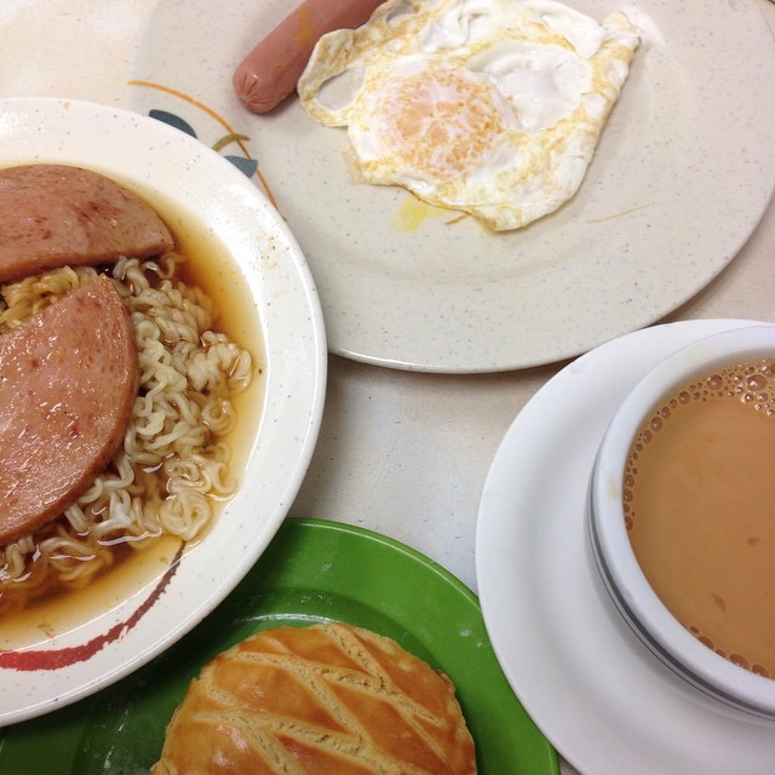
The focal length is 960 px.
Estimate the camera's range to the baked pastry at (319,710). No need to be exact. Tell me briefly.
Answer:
The baked pastry at (319,710) sits about 293 mm away.
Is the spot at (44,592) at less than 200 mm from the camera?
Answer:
No
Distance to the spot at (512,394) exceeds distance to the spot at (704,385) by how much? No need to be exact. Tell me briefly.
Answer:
I'd say 99 mm.
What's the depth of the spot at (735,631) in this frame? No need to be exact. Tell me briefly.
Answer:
Roughly 258 mm from the viewpoint.
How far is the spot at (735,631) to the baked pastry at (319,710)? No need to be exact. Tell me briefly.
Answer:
approx 124 mm
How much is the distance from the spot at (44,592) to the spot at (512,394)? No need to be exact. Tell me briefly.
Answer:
Roughly 187 mm.
